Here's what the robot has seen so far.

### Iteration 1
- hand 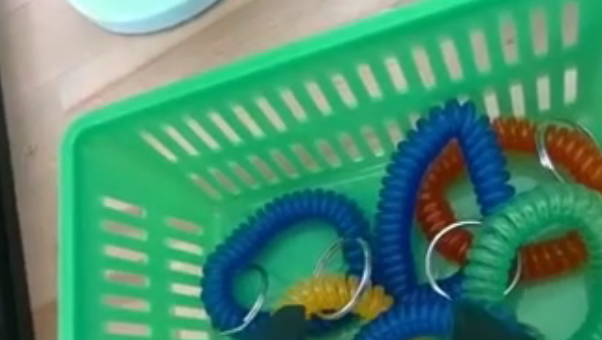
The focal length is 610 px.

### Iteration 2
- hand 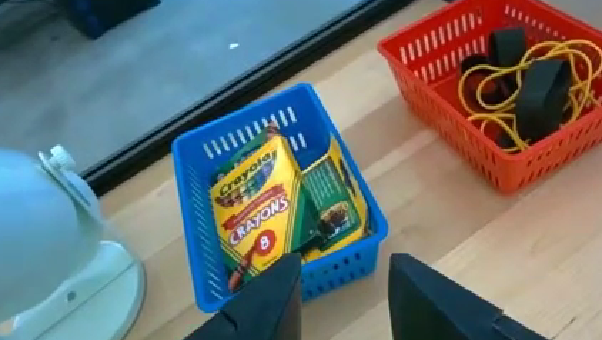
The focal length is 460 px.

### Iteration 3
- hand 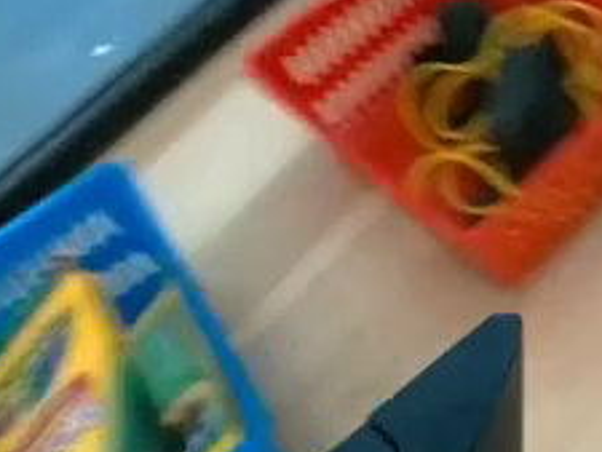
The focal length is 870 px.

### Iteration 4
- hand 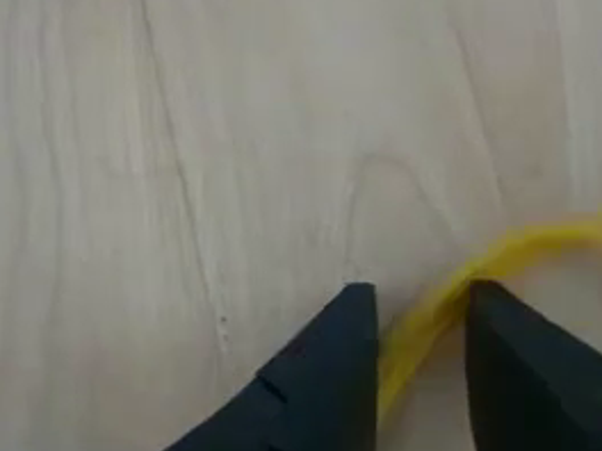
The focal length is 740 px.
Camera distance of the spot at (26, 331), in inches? 4.1 in
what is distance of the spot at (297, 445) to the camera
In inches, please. 2.5 in
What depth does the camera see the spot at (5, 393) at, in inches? 4.1 in
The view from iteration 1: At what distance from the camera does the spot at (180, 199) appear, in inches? 7.6 in
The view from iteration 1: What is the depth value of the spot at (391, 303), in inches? 6.2 in
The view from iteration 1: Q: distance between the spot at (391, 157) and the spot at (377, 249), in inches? 1.0 in
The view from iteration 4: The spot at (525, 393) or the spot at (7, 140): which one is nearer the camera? The spot at (525, 393)
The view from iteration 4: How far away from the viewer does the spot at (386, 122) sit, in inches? 4.0 in
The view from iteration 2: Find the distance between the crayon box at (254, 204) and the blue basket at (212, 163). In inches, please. 2.6 in
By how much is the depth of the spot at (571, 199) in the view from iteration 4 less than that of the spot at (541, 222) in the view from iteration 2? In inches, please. 7.4 in
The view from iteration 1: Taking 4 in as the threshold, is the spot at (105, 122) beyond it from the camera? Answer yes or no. Yes
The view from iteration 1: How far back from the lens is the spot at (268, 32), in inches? 9.0 in
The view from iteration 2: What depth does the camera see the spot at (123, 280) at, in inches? 13.3 in
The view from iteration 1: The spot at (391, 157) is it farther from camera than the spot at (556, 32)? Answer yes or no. Yes
